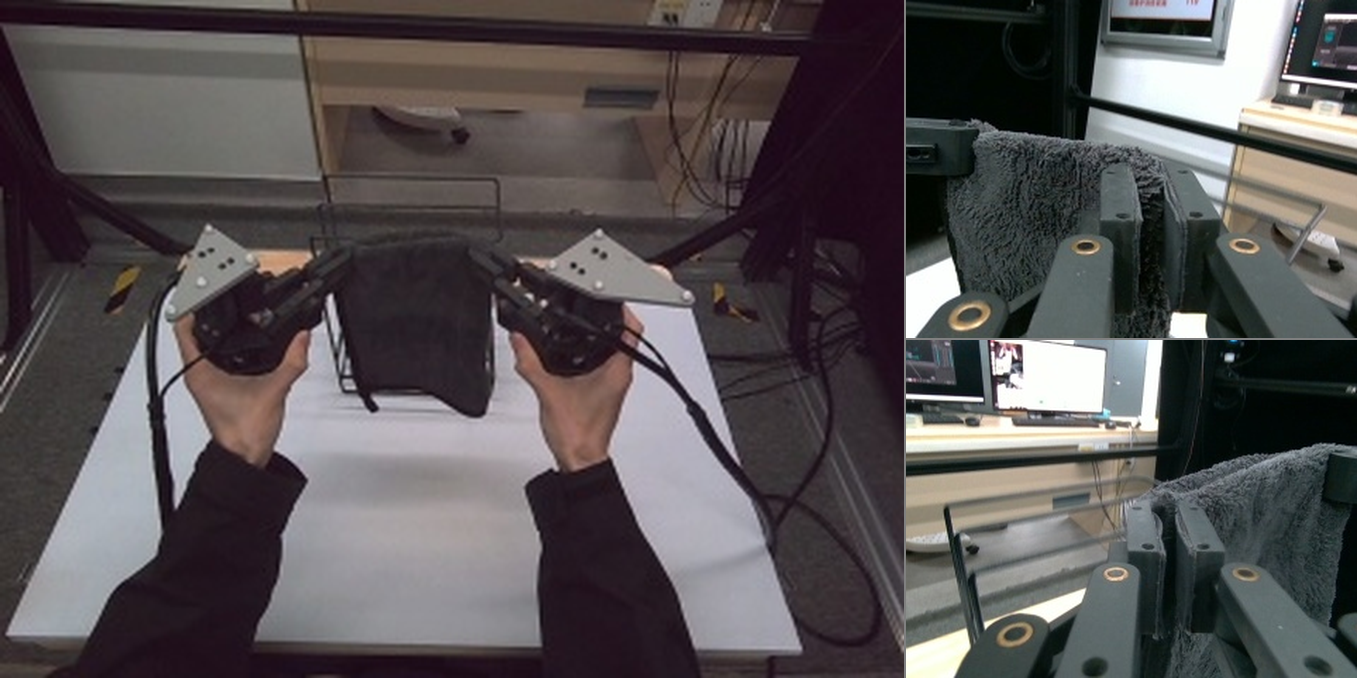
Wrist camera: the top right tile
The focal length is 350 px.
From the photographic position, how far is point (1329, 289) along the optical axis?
153.2cm

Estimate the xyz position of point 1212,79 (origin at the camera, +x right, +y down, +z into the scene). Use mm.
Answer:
(329, -367, 1429)

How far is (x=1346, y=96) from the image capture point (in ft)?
5.257

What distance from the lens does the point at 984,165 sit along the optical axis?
0.171 meters

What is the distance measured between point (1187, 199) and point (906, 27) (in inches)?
53.77

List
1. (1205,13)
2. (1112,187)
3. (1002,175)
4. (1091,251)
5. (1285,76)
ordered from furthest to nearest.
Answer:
(1285,76) > (1205,13) > (1002,175) > (1112,187) > (1091,251)

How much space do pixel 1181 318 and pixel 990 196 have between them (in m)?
0.411

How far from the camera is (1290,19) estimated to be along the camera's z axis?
1565 millimetres

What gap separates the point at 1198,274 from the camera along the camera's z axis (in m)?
0.082

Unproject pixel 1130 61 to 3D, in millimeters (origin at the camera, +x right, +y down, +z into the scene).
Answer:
(-10, -510, 1641)

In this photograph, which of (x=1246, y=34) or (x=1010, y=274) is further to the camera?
(x=1246, y=34)

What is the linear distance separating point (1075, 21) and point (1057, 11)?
8.0 cm

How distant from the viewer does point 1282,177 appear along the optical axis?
1.398 metres

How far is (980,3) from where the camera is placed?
4.123 feet

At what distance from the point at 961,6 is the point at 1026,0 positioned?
0.315 m

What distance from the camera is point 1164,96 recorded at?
5.198 feet

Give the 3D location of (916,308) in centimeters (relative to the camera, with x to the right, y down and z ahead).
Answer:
(-29.9, 19.4, 46.3)

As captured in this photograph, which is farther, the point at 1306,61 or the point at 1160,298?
the point at 1306,61

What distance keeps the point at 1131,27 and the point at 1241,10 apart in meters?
0.490

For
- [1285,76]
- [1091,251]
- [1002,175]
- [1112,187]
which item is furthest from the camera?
[1285,76]

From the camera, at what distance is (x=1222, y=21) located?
52.09 inches

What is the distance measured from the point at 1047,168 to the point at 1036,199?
0.055 feet
